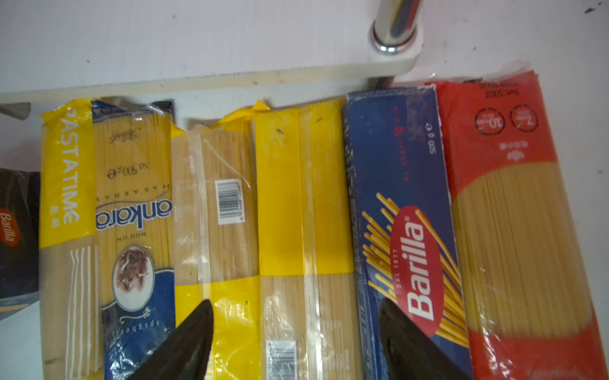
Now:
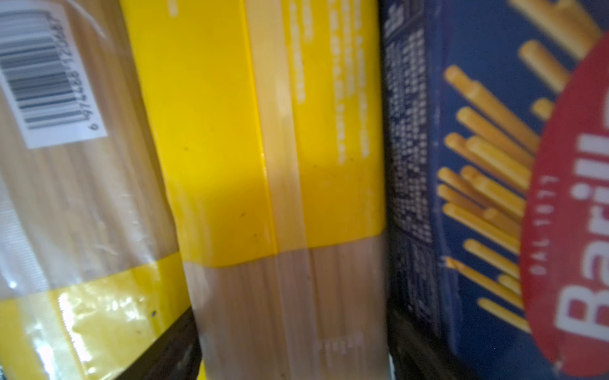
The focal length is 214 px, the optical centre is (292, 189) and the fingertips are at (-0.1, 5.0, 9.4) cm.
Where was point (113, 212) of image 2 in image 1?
[239, 252]
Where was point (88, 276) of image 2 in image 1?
[225, 278]
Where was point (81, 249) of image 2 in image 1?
[225, 266]
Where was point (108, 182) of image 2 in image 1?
[240, 239]
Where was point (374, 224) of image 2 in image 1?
[346, 267]
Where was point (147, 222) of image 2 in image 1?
[250, 258]
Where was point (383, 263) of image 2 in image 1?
[352, 286]
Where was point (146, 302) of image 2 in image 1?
[244, 295]
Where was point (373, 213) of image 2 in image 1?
[345, 262]
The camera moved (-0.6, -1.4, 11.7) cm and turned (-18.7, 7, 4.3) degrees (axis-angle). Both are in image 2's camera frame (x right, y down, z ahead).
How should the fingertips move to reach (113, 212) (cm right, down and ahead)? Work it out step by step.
In image 1: (239, 252)
Lens distortion: small
Corrected for the turn = (239, 252) rotated by (18.7, -7, -4.3) degrees = (215, 186)
Disparity in x = 215 − 113 = 102 px
Pixels from centre = 215 − 292 = -77 px
Depth = (focal length × move right − pixels from centre × move ahead) ÷ disparity = (214 × (-0.6) − (-77) × 11.7) ÷ 102 = (-128.4 − (-900.9)) ÷ 102 = 772.5 ÷ 102 = 7.6 cm
Right of the camera = (x − centre x) × depth ÷ focal length = (113 − 292) × 7.6 ÷ 214 = -6.4 cm
Down from the camera = (y − centre y) × depth ÷ focal length = (212 − 189) × 7.6 ÷ 214 = 0.8 cm
From the fingertips = (right, down, depth) − fingertips = (-6.4, 0.8, 7.6) − (-0.1, 5.0, 9.4) = (-6.3, -4.2, -1.8) cm
Between the fingers? no
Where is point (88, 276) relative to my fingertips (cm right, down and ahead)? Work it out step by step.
In image 1: (225, 278)
Lens distortion: small
Corrected for the turn = (225, 278) rotated by (18.7, -7, -4.3) degrees = (206, 211)
Disparity in x = 206 − 88 = 118 px
Pixels from centre = 206 − 292 = -86 px
Depth = (focal length × move right − pixels from centre × move ahead) ÷ disparity = (214 × (-0.6) − (-86) × 11.7) ÷ 118 = (-128.4 − (-1006.2)) ÷ 118 = 877.8 ÷ 118 = 7.4 cm
Right of the camera ≈ -7.1 cm
Down from the camera ≈ 2.9 cm
From the fingertips = (right, down, depth) − fingertips = (-7.1, 2.9, 7.4) − (-0.1, 5.0, 9.4) = (-7.0, -2.1, -2.0) cm
Between the fingers? no
